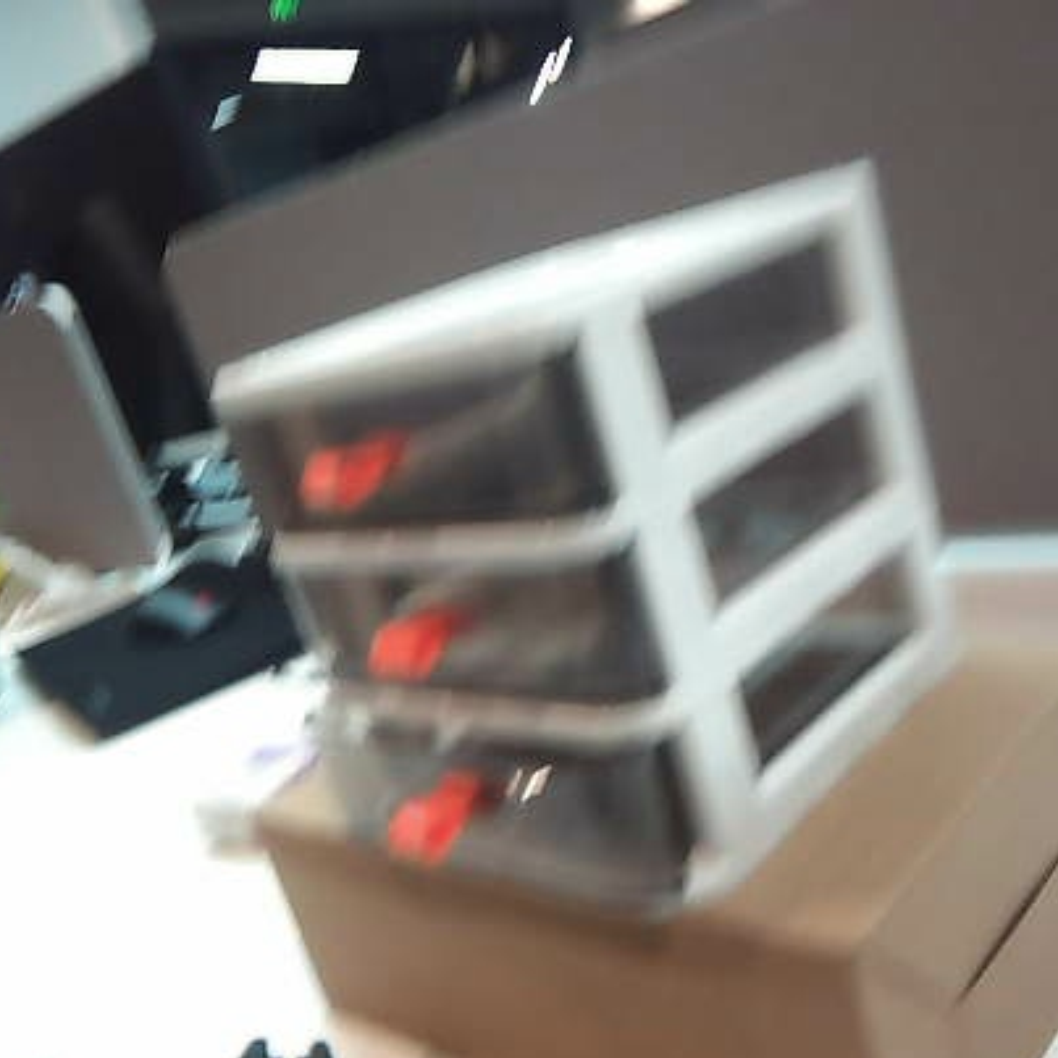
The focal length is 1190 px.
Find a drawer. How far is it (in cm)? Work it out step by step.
Location: (484, 444)
Endpoints: (407, 387), (433, 524)
Size in pixels = √((433 − 407)² + (524 − 387)²) = 139 px
Physical size ≈ 3.5 cm
Depth = focal length × physical size ÷ size in pixels = 1190 × 3.5 ÷ 139 = 30.0 cm
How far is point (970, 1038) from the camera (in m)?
0.307
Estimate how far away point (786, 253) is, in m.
0.315
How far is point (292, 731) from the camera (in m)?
0.777
